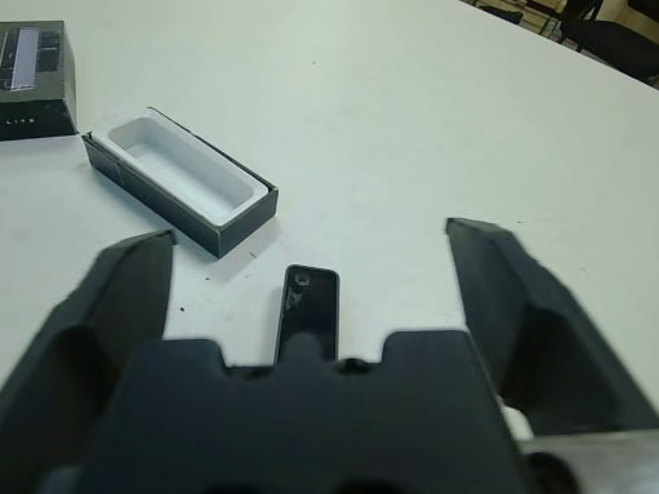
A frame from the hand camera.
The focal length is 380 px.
Q1. Which would the camera see as farther away: the point at (156,141) or the point at (454,164)?
A1. the point at (454,164)

Q2. Guess how far the point at (174,170) is from the lens. Report lengths in inches.
A2. 9.1 inches

Q3. By what amount is the point at (613,196) deeper than the point at (257,156)? Report lengths in inches.
A3. 2.4 inches

Q4. Which is closest to the camera between the point at (304,311) and the point at (48,124)?
A4. the point at (304,311)

Q5. Estimate the true distance between the point at (613,196) and the point at (174,170). Report lengths in inches.
A5. 13.4 inches

